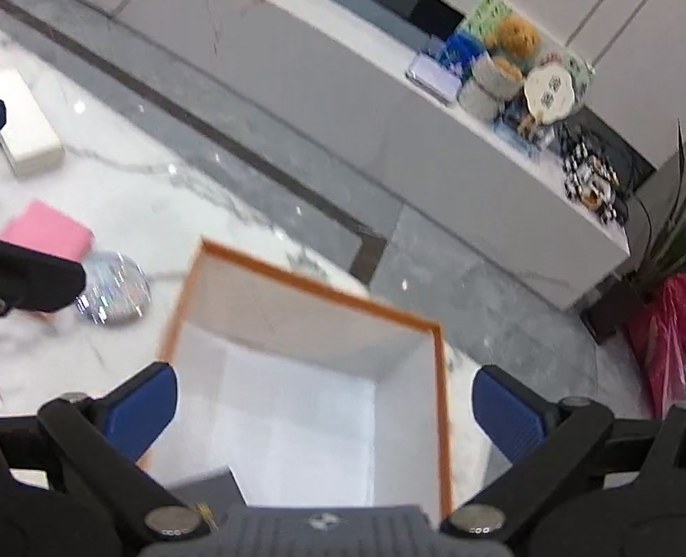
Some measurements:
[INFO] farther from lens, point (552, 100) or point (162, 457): Point (552, 100).
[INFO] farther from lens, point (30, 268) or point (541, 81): Point (541, 81).
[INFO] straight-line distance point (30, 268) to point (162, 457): 0.3 m.
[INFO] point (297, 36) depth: 1.3 m.
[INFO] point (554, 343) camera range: 1.4 m.
